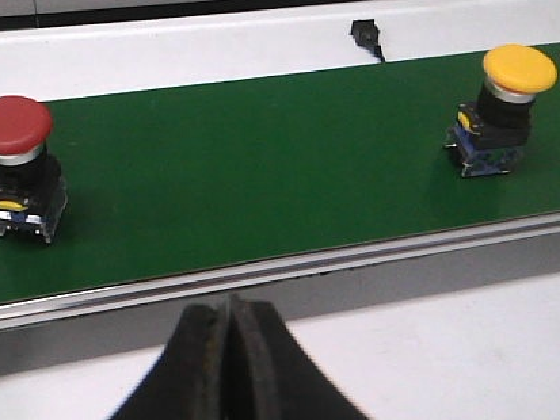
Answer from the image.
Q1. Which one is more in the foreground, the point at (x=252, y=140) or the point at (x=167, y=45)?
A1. point at (x=252, y=140)

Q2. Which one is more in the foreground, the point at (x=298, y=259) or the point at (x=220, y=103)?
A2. point at (x=298, y=259)

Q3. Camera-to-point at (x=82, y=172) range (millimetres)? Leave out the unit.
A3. 381

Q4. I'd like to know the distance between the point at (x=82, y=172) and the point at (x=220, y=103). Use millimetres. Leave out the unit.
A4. 104

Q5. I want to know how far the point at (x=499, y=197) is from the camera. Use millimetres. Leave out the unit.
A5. 403

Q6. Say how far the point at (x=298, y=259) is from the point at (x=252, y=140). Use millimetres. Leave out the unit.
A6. 91

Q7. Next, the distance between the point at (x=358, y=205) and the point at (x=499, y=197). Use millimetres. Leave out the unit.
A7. 84

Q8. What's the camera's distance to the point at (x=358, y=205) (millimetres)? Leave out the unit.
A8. 388

